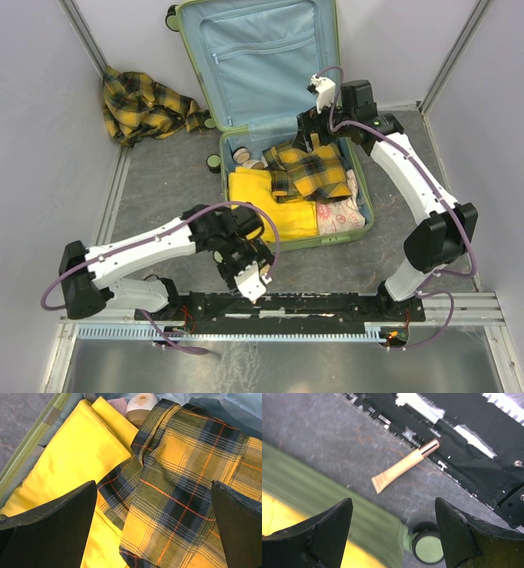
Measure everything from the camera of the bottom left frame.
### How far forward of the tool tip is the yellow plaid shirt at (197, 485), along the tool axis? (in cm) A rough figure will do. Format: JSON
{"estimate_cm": 6}

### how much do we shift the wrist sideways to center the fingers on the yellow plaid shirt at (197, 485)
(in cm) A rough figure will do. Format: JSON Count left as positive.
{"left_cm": -6}

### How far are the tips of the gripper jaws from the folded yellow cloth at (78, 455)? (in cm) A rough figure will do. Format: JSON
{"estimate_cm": 24}

